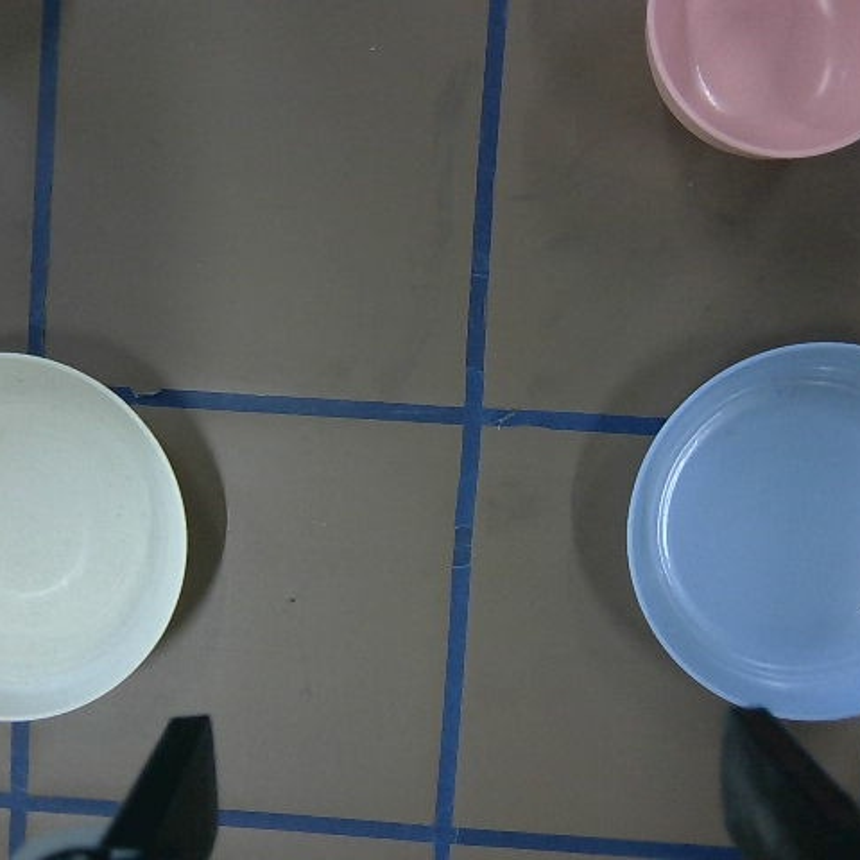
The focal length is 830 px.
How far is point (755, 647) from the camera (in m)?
0.46
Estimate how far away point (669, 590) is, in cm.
45.5
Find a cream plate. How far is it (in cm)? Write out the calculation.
Pixel: (6, 533)
Edges: (6, 353), (6, 721)
Apparent size = 721 - 353 = 368 px
True size: about 20.1 cm
Distance from the camera = focal length * true size / apparent size = 830 * 20.1 / 368 = 45.3 cm
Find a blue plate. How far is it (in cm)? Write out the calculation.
Pixel: (799, 529)
Edges: (799, 344), (799, 719)
Apparent size = 719 - 344 = 375 px
True size: about 20.1 cm
Distance from the camera = focal length * true size / apparent size = 830 * 20.1 / 375 = 44.5 cm
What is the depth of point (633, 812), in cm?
47.3
